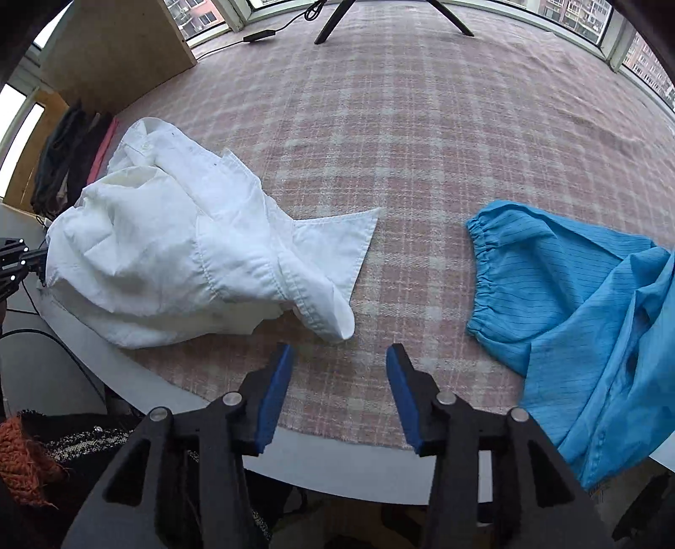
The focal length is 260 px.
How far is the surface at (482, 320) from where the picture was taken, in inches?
6.5 inches.
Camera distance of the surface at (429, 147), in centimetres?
20.4 centimetres.
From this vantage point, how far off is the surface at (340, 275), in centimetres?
19.8 centimetres.
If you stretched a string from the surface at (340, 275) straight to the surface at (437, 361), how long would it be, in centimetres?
9.8 centimetres.
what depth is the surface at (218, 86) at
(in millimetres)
307 millimetres.
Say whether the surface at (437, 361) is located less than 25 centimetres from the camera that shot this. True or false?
True.
